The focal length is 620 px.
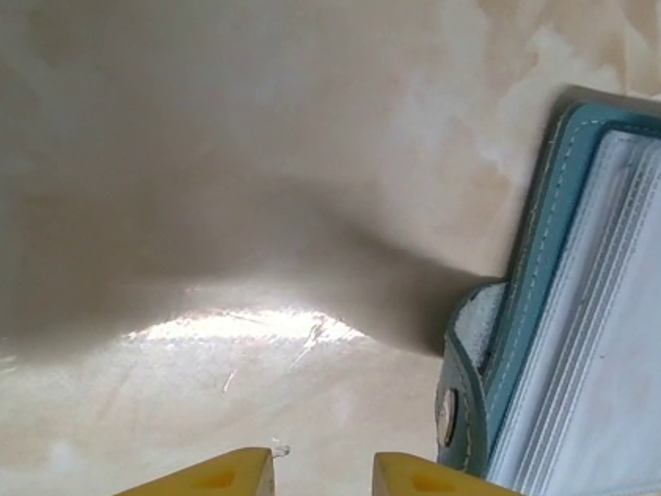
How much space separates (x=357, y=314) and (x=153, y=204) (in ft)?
0.159

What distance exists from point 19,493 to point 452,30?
4.64 inches

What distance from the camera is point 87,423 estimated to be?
0.114 metres

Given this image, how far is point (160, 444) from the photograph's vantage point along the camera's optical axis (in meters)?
0.122

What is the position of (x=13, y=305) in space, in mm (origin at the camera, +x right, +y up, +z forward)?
(-52, -9, 100)

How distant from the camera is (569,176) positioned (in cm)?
13.2

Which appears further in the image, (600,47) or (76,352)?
(600,47)

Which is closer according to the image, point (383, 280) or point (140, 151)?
point (140, 151)

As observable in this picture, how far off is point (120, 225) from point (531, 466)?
11.6cm

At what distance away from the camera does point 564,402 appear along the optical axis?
14.8 centimetres

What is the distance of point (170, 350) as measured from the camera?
0.377 feet

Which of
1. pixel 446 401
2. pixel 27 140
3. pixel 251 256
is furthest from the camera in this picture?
pixel 446 401

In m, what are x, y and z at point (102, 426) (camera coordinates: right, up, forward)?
(-0.043, -0.034, 0.115)

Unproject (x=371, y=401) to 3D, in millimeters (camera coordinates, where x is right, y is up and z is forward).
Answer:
(9, -35, 140)

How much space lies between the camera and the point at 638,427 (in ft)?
0.531

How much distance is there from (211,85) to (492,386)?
0.094 metres

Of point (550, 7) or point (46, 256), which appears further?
point (550, 7)

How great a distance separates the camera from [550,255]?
0.137 m

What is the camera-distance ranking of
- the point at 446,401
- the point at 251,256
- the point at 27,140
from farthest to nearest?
the point at 446,401, the point at 251,256, the point at 27,140

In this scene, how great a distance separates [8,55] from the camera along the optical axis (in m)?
0.087

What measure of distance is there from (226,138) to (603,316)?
94mm

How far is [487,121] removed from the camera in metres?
0.124
